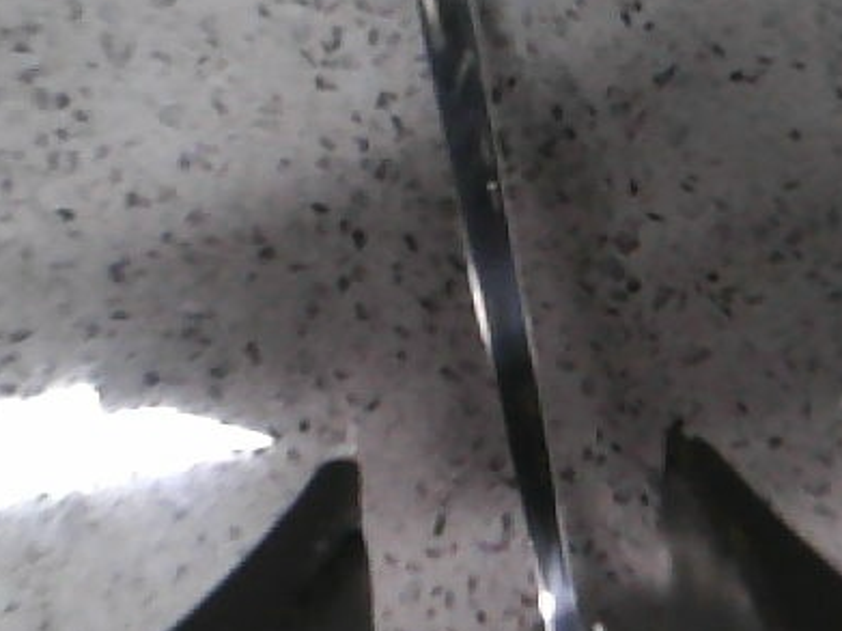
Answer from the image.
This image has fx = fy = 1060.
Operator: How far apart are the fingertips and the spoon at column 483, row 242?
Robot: approximately 4.4 cm
